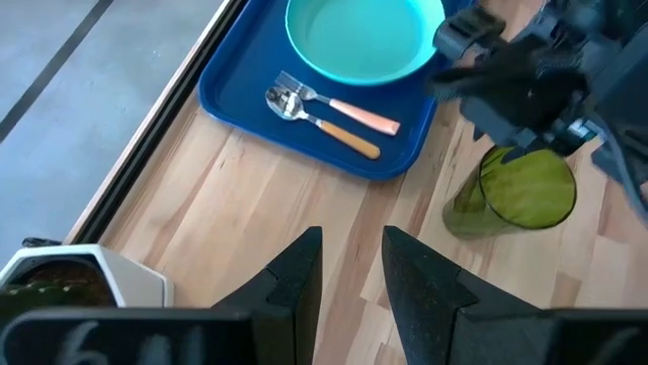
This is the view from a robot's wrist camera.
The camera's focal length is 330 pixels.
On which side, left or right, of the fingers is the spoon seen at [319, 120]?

Left

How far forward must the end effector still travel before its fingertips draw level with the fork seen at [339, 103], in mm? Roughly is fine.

418 mm

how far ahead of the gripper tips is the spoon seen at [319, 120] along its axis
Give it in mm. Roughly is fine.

403 mm

